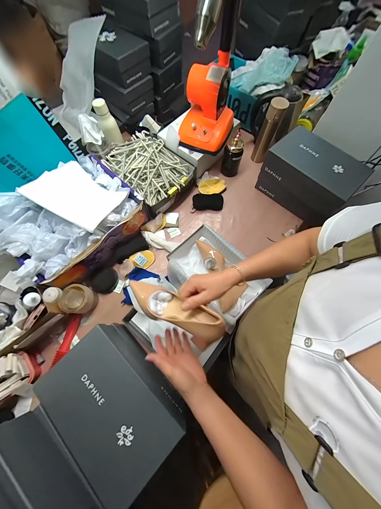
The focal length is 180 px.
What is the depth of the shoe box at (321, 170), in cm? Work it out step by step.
Edge pixels: (270, 148), (347, 200)
Real span ≈ 32.8 cm
Span in the image = √((347 − 270)² + (200 − 148)²) = 93 px
Depth = focal length × real span ÷ span in the image = 180 × 32.8 ÷ 93 = 63.5 cm
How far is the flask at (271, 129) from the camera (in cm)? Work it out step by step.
Edge pixels: (282, 97), (254, 163)
Real span ≈ 29.6 cm
Span in the image = √((282 − 254)² + (163 − 97)²) = 72 px
Depth = focal length × real span ÷ span in the image = 180 × 29.6 ÷ 72 = 74.0 cm
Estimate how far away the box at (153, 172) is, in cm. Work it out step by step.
Edge pixels: (115, 146), (173, 204)
Real span ≈ 33.6 cm
Span in the image = √((173 − 115)² + (204 − 146)²) = 82 px
Depth = focal length × real span ÷ span in the image = 180 × 33.6 ÷ 82 = 73.8 cm
